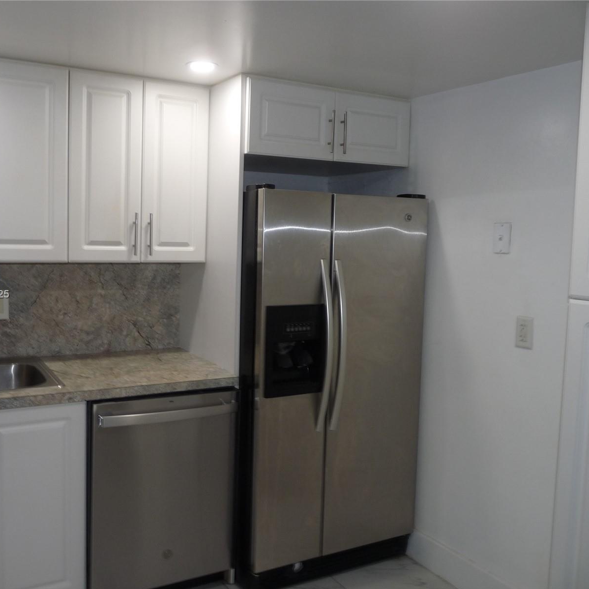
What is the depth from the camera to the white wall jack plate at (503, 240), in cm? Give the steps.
Opposite edges: (503, 222), (501, 254)
Actual size across the view ≈ 12.5 cm
Size in pixels = √((503 − 501)² + (254 − 222)²) = 32 px
Focal length ≈ 610 px
Distance = focal length × actual size / size in pixels = 610 × 12.5 / 32 = 238.3 cm
